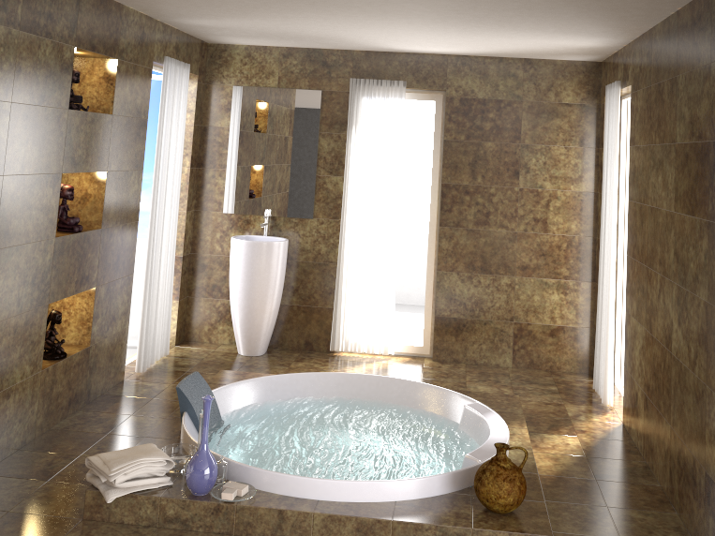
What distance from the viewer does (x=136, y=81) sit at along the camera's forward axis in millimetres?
5426

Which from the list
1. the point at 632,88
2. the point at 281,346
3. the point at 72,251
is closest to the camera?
the point at 72,251

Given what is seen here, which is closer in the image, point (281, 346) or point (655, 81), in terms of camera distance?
point (655, 81)

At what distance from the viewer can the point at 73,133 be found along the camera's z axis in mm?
4669

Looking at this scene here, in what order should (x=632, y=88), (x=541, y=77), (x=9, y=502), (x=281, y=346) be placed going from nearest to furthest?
(x=9, y=502) → (x=632, y=88) → (x=541, y=77) → (x=281, y=346)

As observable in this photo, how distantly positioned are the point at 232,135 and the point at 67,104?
7.91ft

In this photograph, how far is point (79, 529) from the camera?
12.6 ft

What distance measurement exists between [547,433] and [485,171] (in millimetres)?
2207

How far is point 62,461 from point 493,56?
4223 millimetres

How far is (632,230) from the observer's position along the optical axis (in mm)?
5268

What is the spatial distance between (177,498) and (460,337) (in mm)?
3420

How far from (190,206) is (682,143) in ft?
13.7

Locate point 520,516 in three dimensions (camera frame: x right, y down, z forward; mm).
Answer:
(708, 1037, 3843)

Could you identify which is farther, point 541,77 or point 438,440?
point 541,77

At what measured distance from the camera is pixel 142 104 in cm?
559

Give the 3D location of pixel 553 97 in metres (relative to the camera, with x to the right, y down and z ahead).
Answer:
(1.61, -1.36, 6.51)

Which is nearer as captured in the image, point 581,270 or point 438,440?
point 438,440

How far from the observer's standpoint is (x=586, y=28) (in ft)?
15.9

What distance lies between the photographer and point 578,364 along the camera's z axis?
22.2 ft

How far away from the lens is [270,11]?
16.3ft

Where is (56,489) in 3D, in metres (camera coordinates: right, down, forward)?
(-1.39, 0.99, 4.21)

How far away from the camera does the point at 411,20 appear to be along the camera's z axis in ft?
16.2

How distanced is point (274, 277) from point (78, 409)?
5.97 ft
